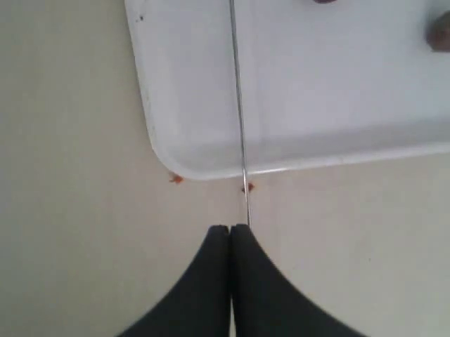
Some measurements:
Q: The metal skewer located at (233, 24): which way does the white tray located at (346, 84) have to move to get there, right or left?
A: left
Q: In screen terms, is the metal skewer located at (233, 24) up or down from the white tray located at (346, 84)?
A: up
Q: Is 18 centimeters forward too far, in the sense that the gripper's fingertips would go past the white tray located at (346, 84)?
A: yep
